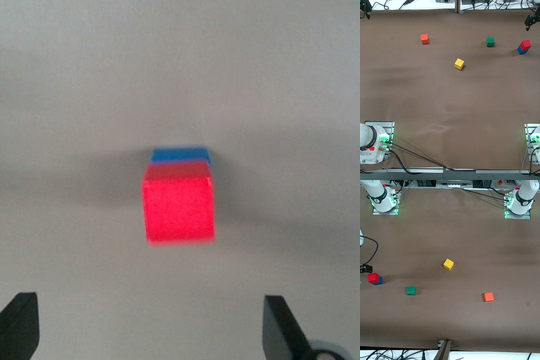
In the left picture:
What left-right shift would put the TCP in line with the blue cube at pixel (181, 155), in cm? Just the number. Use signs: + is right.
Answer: +1.4
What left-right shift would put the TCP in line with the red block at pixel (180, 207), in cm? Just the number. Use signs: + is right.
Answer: +1.2
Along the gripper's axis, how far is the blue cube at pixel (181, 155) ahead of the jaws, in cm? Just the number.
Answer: 17.8
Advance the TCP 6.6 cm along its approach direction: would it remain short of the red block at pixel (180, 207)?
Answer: yes
